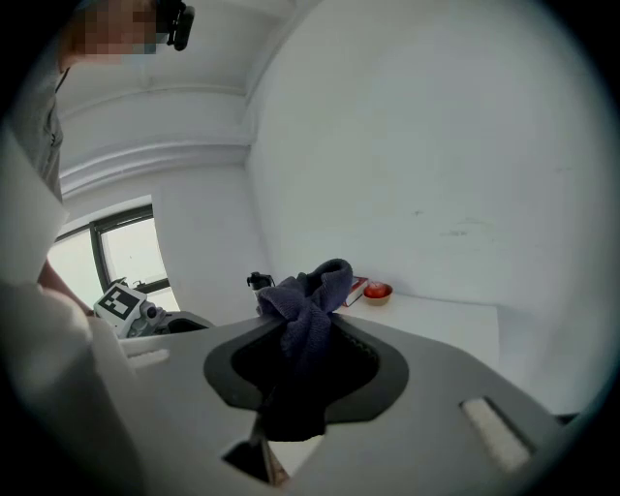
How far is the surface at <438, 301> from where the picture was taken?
approx. 39.9 centimeters
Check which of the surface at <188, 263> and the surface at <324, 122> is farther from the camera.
the surface at <188, 263>
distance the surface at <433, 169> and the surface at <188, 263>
approx. 191.9 centimeters
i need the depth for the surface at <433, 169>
approx. 34.6 centimeters
